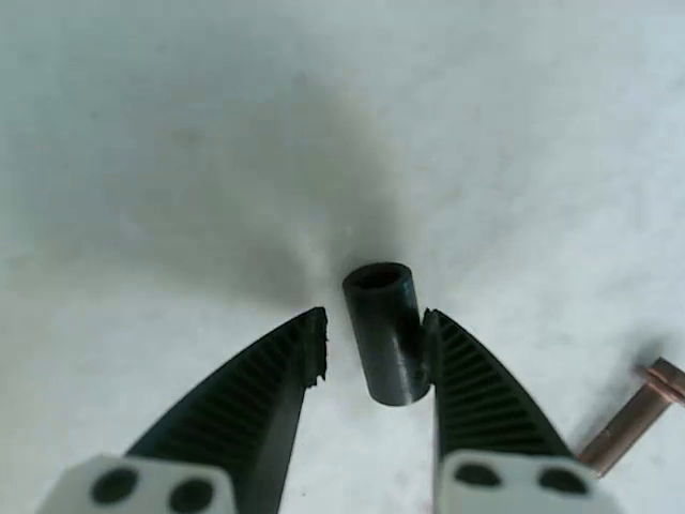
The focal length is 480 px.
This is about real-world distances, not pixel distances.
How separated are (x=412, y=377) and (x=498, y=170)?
0.064 meters

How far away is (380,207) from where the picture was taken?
0.426ft

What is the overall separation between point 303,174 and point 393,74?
0.111 ft

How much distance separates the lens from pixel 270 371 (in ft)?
0.343

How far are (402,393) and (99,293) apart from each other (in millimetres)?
80

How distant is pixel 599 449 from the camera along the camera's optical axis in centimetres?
17.8

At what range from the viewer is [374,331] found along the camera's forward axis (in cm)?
12.4

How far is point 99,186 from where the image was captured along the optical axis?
0.350 ft

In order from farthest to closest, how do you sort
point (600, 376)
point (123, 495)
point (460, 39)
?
1. point (600, 376)
2. point (460, 39)
3. point (123, 495)

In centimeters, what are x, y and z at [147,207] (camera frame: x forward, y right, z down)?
(11.1, -4.7, -1.2)

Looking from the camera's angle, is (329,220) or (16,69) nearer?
(16,69)

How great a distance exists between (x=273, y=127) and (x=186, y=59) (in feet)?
0.076

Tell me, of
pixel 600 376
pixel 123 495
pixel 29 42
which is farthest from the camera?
pixel 600 376

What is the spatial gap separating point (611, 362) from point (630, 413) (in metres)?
0.021

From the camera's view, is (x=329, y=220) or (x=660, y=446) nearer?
(x=329, y=220)

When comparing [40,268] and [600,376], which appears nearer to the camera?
[40,268]

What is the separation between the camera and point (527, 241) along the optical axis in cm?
15.1

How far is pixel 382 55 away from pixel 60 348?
104 millimetres

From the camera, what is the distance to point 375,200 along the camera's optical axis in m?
0.129

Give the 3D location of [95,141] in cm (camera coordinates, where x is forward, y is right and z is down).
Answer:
(10.4, -5.5, -2.5)

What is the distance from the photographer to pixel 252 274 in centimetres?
12.3

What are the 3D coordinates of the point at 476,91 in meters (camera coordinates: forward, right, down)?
(0.131, 0.033, -0.045)

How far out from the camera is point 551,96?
0.140m
